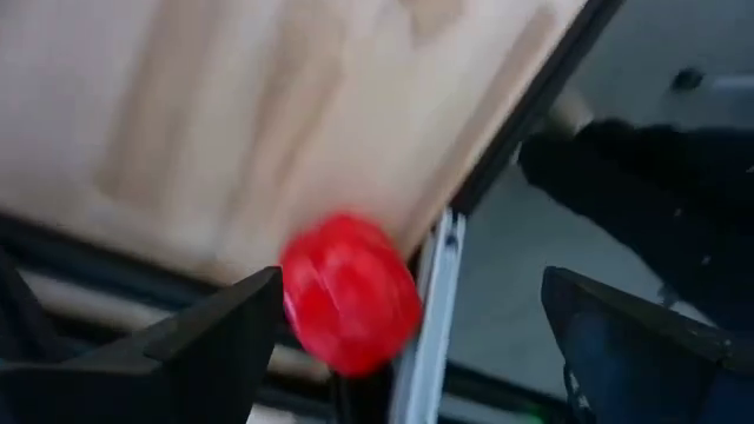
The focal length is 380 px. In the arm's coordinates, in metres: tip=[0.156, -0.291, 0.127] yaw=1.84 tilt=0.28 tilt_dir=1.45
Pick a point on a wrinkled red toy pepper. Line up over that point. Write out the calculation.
Wrinkled red toy pepper: at (349, 287)
Going straight down, the gripper lands at: (339, 151)
Offset right in the image ≈ -0.007 m (as if seen from straight overhead; perspective puts the point's pixel right of the landing spot)
Offset up in the image ≈ -0.057 m
Image right, in the arm's axes = (cos(yaw), sin(yaw)) = (cos(1.84), sin(1.84)) = (-0.266, 0.964)
Image up, in the arm's axes = (-sin(yaw), cos(yaw)) = (-0.964, -0.266)
Move = offset right × image right + offset up × image up = -0.007 × (-0.266, 0.964) + (-0.057) × (-0.964, -0.266) = (0.057, 0.008) m
New position = tip + move = (0.156, -0.291) + (0.057, 0.008) = (0.213, -0.283) m
Length of the move = √(0.057² + 0.008²) = 0.058 m
Lined up before moving (within 0.02 m)? 0.058 ≥ 0.02, so no
